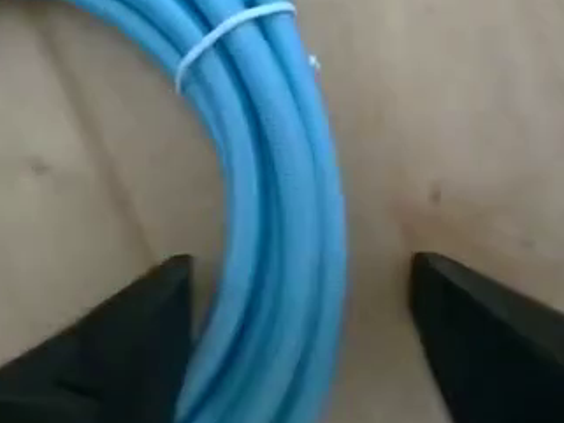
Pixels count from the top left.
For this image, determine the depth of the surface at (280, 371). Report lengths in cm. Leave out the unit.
9.6
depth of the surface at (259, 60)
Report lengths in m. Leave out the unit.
0.091
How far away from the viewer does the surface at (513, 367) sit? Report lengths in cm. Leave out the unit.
7.5
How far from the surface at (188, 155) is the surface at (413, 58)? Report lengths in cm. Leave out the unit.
4.3
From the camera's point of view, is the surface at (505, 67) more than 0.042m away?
yes
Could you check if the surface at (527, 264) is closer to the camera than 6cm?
no
